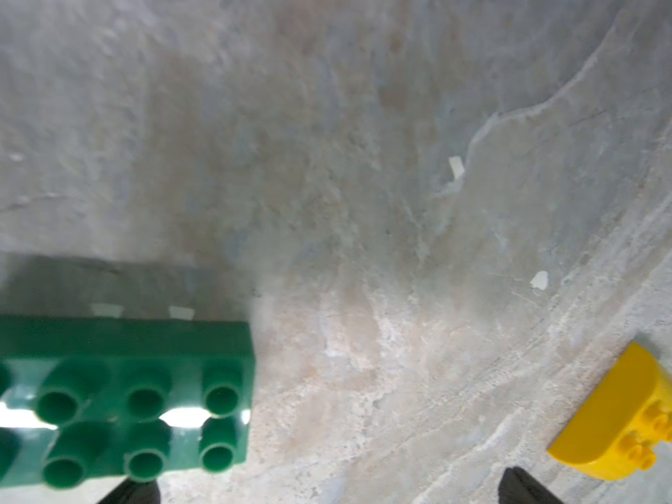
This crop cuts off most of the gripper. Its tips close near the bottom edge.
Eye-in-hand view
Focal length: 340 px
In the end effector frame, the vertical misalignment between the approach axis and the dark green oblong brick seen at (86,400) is 37 millimetres up.
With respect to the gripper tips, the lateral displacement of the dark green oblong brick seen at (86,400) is 51 millimetres left.
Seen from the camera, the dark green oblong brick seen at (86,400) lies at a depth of 72 millimetres.
